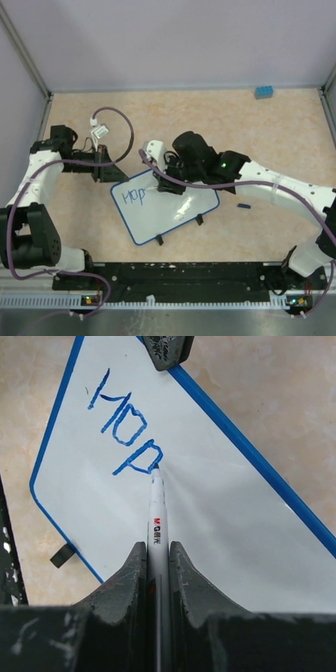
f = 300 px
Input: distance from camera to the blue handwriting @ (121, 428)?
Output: 20.1 cm
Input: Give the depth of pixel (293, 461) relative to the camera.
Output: 32.7 cm
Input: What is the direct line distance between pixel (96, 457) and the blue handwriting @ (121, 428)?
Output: 3.8 cm
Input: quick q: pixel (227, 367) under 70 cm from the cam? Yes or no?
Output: yes
